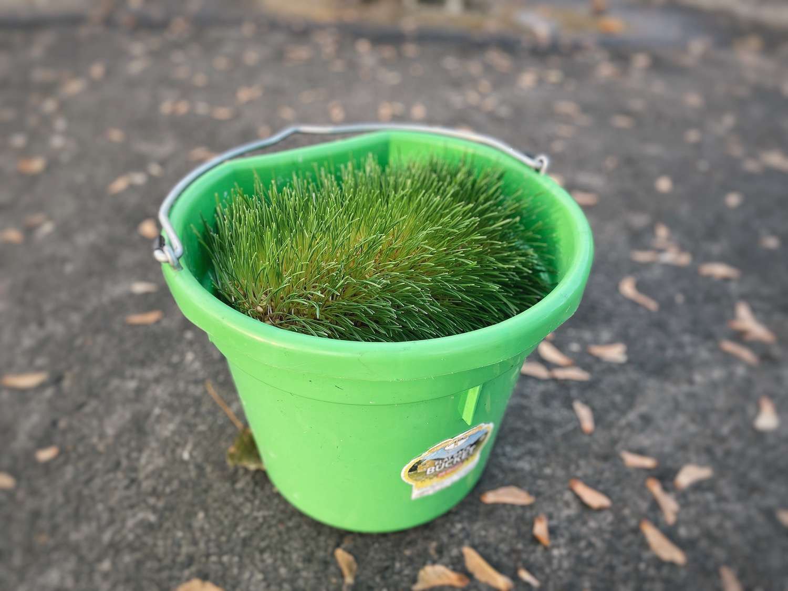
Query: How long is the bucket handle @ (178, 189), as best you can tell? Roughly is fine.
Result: 12 inches or so.
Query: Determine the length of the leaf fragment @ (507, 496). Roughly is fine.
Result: around 2 inches
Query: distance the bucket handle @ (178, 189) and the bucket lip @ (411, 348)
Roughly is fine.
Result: About 9 inches apart.
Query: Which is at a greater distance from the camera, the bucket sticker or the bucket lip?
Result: Farther: the bucket sticker
